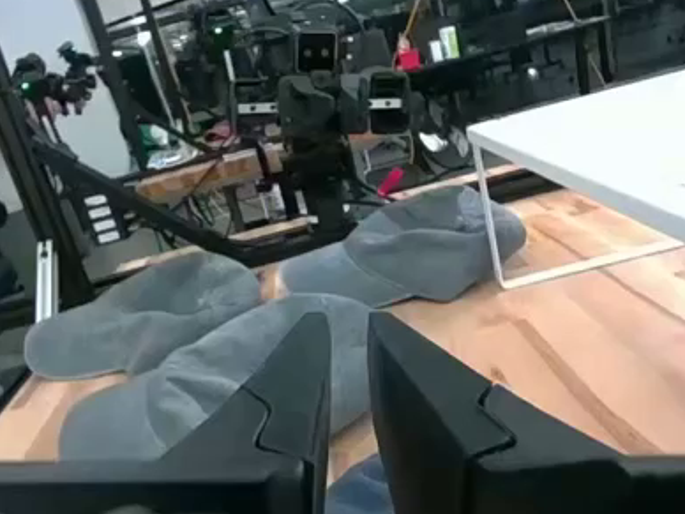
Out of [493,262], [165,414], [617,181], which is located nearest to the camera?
[617,181]

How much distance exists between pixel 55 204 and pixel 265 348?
0.432 metres

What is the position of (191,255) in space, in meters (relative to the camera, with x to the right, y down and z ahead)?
(-0.181, -0.002, 0.680)

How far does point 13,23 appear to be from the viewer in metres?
2.504

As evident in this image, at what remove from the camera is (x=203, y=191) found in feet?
6.032

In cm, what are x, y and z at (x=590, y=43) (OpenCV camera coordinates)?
(176.9, -153.0, 420.0)

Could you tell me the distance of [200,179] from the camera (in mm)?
1815

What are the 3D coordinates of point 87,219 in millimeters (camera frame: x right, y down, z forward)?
(-377, -55, 825)

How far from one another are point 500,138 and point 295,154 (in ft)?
1.128

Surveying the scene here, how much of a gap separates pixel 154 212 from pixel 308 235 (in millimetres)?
208

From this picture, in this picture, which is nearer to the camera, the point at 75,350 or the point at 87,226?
the point at 75,350

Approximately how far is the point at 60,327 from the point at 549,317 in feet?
1.615

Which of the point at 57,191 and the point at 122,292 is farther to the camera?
the point at 57,191

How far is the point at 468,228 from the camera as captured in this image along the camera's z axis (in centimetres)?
57.4

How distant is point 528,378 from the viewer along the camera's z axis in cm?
41.8

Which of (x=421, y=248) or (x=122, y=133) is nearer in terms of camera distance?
(x=421, y=248)

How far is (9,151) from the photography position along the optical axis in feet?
2.235

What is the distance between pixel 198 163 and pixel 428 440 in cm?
188.8

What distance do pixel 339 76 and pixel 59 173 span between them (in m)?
0.395

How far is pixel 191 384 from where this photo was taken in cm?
40.8

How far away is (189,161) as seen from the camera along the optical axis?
1.902 m

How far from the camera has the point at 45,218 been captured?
723 millimetres

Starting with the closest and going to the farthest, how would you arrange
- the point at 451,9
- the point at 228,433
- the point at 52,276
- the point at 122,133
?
the point at 228,433
the point at 52,276
the point at 122,133
the point at 451,9
